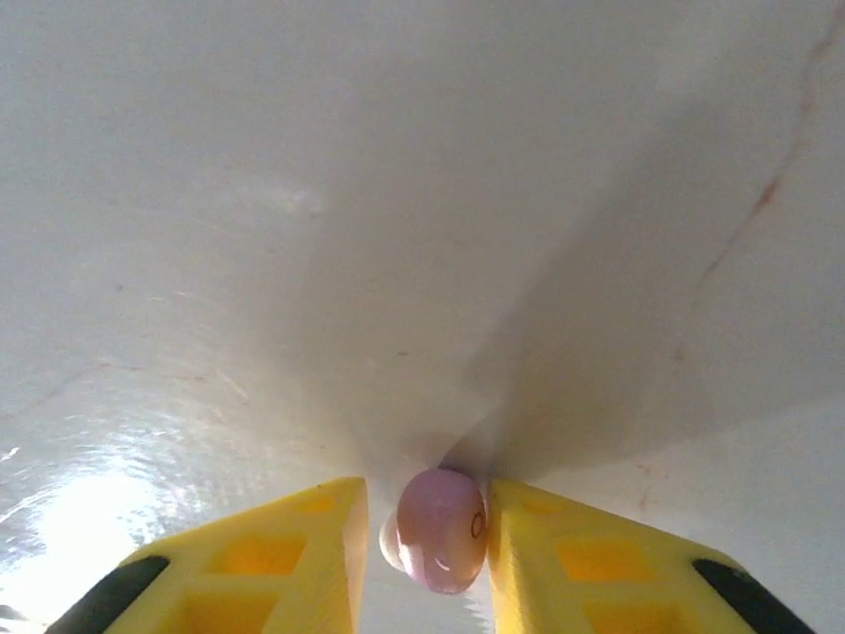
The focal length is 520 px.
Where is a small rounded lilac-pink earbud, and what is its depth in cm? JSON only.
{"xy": [432, 538], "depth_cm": 8.6}
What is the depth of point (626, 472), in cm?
8.5
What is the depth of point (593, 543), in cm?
7.0
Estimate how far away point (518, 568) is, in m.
0.067
